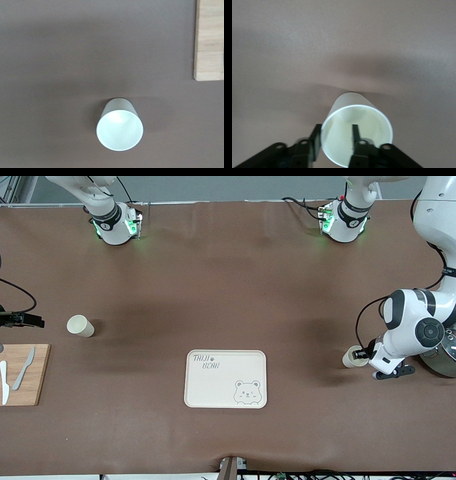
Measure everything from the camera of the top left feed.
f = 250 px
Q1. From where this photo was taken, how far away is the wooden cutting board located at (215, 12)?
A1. 41.3 cm

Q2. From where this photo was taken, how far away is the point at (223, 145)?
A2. 50.4 cm

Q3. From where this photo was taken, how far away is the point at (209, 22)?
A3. 41.8 cm

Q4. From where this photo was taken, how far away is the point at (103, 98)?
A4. 47.6 cm

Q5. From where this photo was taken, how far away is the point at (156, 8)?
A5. 42.4 cm

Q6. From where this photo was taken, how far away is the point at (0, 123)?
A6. 49.3 cm

